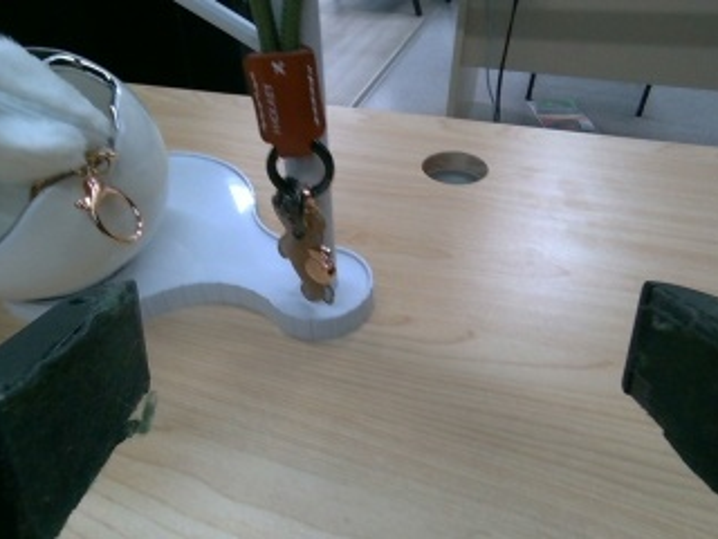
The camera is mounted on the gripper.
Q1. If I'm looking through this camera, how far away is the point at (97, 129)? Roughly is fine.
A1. approximately 0.20 m

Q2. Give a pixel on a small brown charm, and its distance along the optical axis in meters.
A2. (308, 248), 0.22 m

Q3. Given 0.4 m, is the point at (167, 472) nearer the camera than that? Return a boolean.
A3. true

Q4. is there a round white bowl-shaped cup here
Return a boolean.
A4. true

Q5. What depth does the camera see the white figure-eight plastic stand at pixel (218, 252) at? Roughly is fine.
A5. approximately 0.28 m

